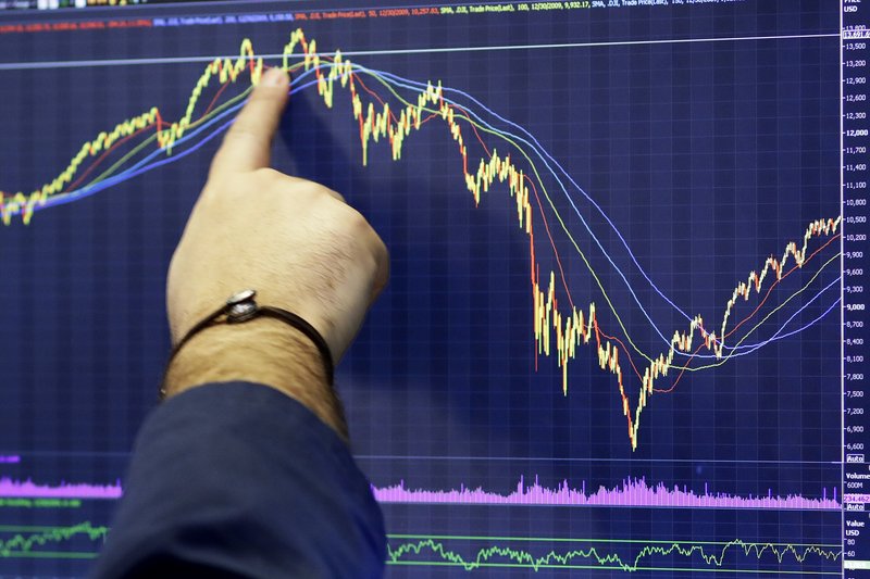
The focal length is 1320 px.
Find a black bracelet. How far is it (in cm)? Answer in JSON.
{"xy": [246, 313], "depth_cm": 60.2}
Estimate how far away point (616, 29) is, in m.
0.809
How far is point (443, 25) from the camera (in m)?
0.824
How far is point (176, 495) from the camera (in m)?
0.472
